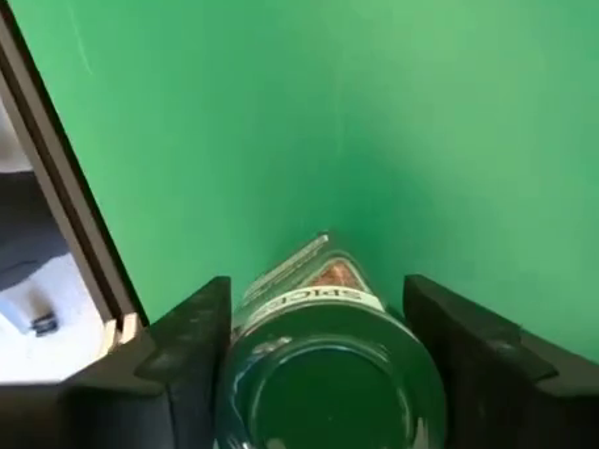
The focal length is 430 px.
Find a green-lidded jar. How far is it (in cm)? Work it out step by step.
Location: (331, 391)
Endpoints: (231, 346), (423, 346)
Span in the image = 423 - 231 = 192 px
True span ≈ 3.7 cm
Depth = focal length · true span / span in the image = 430 · 3.7 / 192 = 8.3 cm
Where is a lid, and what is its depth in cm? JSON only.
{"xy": [302, 398], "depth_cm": 8.0}
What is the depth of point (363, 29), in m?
0.180
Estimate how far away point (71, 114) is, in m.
0.217
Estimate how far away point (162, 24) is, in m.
0.198
